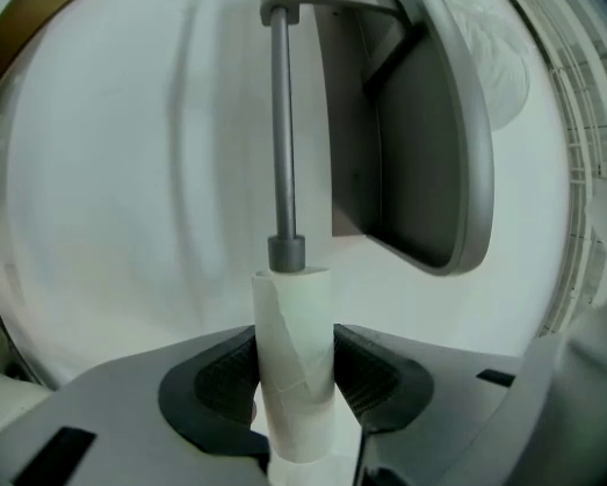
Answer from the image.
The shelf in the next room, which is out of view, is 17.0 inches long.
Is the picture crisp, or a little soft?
A little soft
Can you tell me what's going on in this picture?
A gripper with dark pads holds a white paper-like roll just below the end of a grey metal rod, with a grey holder and a pale surface behind it.
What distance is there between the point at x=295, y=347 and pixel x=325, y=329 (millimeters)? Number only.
16
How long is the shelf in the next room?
17.0 inches
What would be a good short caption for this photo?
A gripper holding a white roll at the end of a grey rod.
